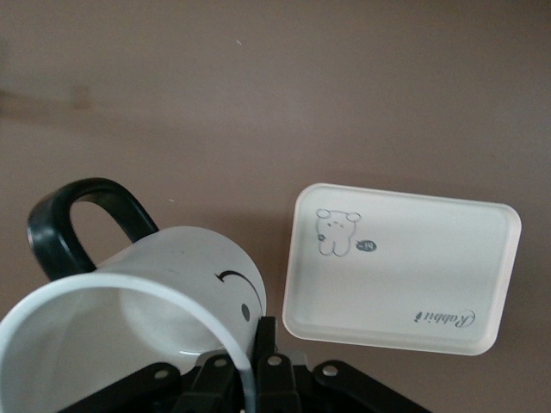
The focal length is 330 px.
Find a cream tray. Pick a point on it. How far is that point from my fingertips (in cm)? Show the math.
Where the fingertips would meet: at (257, 336), depth ≈ 16.4 cm
Cream tray: at (405, 267), depth ≈ 46.2 cm
Forward = object depth − fingertip depth = 46.2 − 16.4 = 29.8 cm
Right of the fingertips ≈ 18.7 cm
Down from the fingertips ≈ 1.7 cm
Total distance = √(forward² + right² + down²) = √(29.8² + 18.7² + 1.7²) = 35.2 cm
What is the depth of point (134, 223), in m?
0.149
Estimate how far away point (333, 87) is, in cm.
42.8
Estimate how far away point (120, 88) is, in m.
0.426
